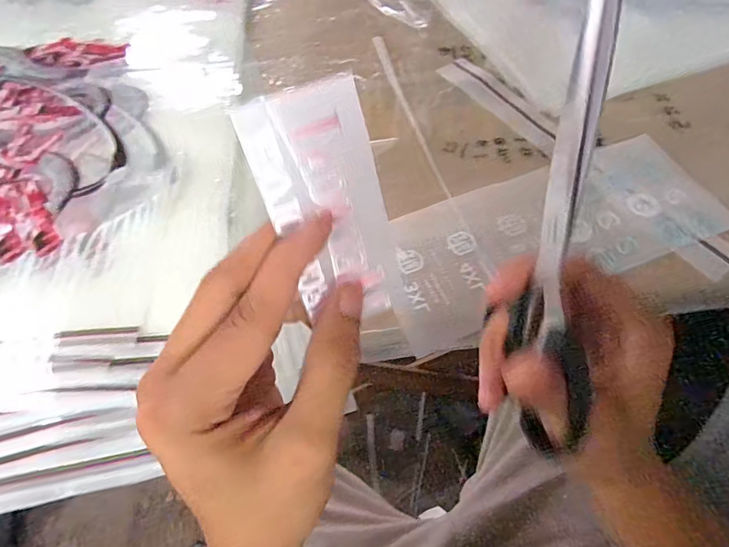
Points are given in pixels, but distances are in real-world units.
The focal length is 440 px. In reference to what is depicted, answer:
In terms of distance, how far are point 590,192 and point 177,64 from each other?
0.45 metres

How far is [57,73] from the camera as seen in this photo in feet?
1.56

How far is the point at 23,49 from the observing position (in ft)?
1.63

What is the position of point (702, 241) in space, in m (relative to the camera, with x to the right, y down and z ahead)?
(0.260, -0.025, 0.339)

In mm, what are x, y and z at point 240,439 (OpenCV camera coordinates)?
(-43, 57, 150)

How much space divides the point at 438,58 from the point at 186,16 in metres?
0.31

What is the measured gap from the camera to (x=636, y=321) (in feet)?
0.62

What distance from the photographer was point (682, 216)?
35.1cm

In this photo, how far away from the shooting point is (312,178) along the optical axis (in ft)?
0.51

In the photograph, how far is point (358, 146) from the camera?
0.510 ft

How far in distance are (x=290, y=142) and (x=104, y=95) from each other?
1.369ft

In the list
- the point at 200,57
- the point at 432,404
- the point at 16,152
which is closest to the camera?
the point at 432,404

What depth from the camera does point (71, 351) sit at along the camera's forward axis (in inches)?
12.63

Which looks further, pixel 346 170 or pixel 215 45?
pixel 215 45

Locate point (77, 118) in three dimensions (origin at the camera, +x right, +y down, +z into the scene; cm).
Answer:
(-28.9, -15.6, 43.7)

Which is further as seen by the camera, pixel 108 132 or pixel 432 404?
pixel 108 132

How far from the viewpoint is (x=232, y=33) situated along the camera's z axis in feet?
1.68

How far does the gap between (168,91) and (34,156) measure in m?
0.14

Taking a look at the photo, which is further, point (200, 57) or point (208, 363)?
point (200, 57)

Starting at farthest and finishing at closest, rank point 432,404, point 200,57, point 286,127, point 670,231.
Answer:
point 200,57, point 670,231, point 432,404, point 286,127

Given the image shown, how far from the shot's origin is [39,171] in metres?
0.41

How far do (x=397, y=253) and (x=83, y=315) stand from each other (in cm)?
24.6

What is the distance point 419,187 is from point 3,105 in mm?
446
